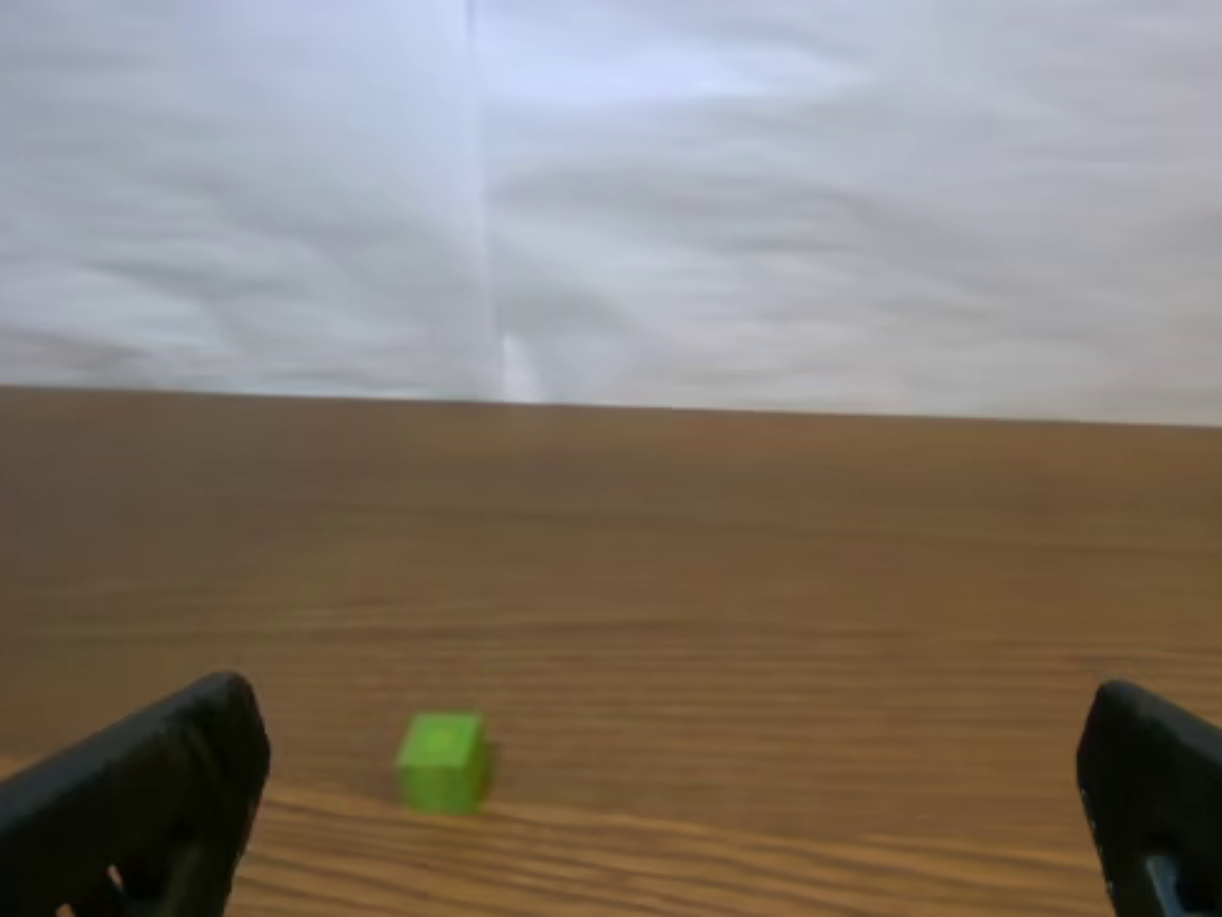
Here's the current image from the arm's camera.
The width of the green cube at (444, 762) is 3 centimetres.
